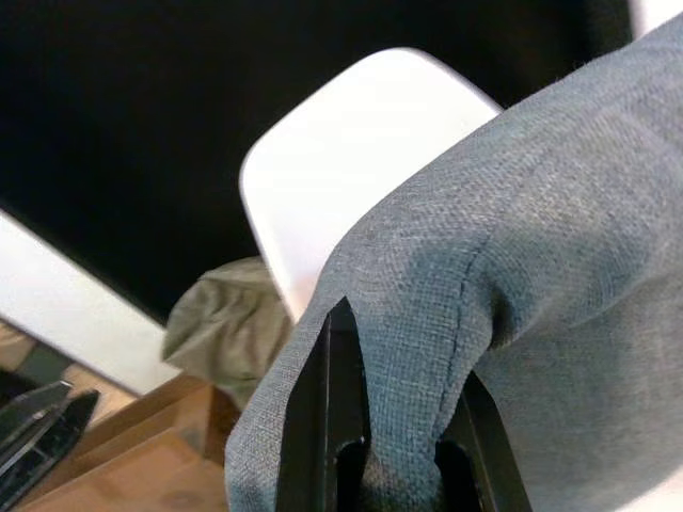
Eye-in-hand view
> At which pixel can you see a grey cloth, and how far away, in inches?
(511, 277), 3.1 inches
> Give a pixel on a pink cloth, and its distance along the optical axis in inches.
No pink cloth in this image.
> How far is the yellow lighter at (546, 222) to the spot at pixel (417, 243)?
Can't see any yellow lighter.
> Tell me how far into the scene the spot at pixel (409, 93) sits, measured from the camera.
Approx. 17.1 inches.
